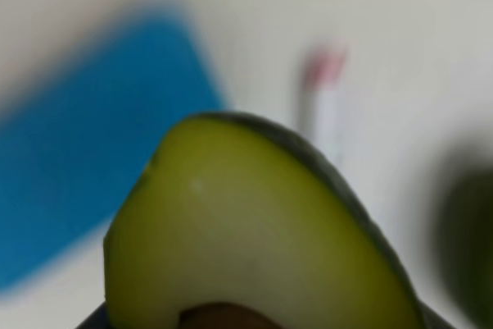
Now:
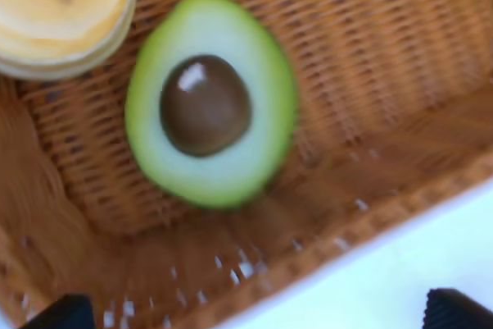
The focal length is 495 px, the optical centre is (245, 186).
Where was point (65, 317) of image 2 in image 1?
on the gripper
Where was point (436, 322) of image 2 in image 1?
on the gripper
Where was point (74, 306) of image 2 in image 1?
on the gripper
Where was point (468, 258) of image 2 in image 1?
out of view
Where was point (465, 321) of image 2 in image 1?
on the gripper
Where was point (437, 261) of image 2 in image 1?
out of view
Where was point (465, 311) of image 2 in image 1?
on the gripper
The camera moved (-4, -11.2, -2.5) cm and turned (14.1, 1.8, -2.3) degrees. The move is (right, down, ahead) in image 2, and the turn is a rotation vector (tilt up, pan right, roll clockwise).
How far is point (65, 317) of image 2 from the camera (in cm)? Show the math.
In image 1: it moves with the camera, so can't triangulate
Depth by eye ≈ 10.4 cm
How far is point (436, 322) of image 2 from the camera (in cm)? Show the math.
In image 1: it moves with the camera, so can't triangulate
Depth by eye ≈ 10.6 cm
